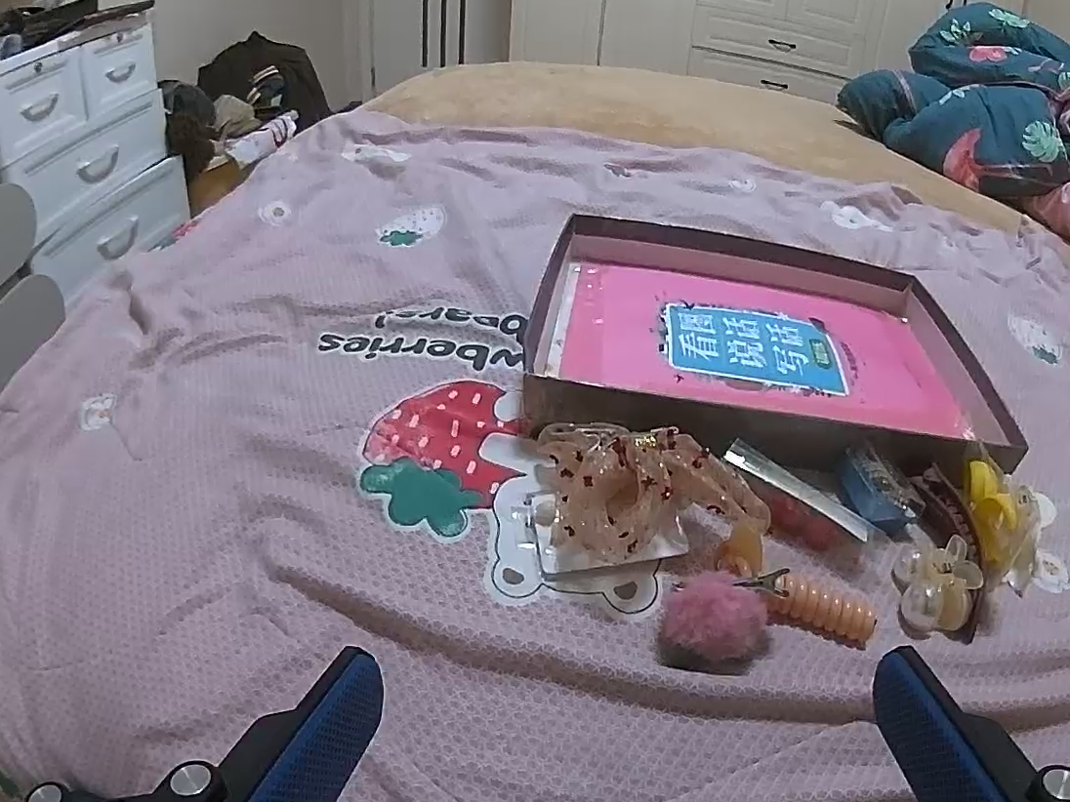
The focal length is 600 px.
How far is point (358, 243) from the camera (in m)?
0.433
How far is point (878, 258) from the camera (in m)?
0.539
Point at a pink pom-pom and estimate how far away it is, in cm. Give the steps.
Pixel: (714, 620)
Endpoints: (661, 619), (766, 619)
Size in pixels = 766 - 661 = 105 px
Physical size ≈ 4.0 cm
Depth = focal length × physical size / size in pixels = 600 × 4.0 / 105 = 22.9 cm
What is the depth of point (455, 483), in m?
0.281
